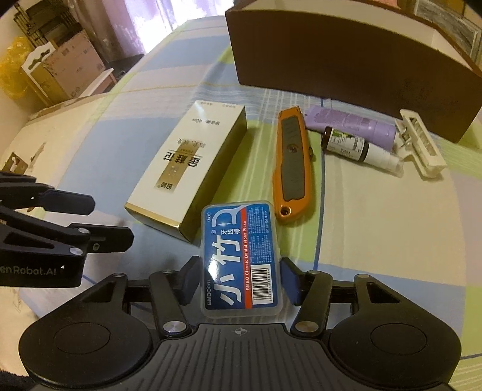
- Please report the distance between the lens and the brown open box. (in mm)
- 195mm
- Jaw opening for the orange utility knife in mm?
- 33mm
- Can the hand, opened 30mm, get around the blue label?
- no
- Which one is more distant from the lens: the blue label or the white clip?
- the white clip
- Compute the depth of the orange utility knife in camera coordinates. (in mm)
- 194mm
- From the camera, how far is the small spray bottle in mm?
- 191mm
